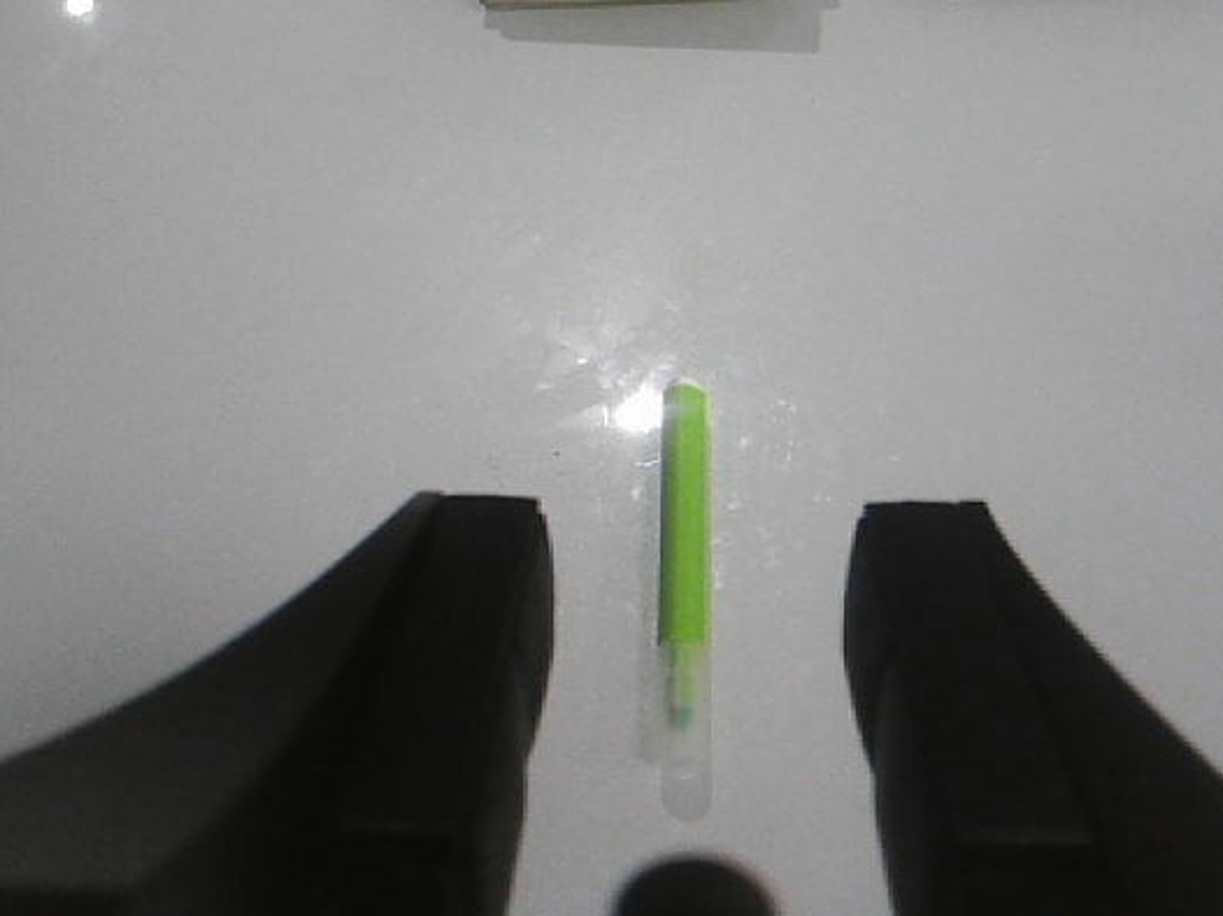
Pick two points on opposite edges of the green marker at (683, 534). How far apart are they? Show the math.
True span ≈ 12.9 cm
Opposite edges: (683, 382), (683, 773)
Apparent span = 773 - 382 = 391 px
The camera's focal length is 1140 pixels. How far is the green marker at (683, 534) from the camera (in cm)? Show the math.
Depth = focal length * true span / apparent span = 1140 * 12.9 / 391 = 37.6 cm
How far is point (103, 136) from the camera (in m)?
0.52
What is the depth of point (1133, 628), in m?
0.37
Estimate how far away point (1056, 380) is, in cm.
42.0
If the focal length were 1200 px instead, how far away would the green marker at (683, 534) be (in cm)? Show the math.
Depth = focal length * true span / apparent span = 1200 * 12.9 / 391 = 39.6 cm
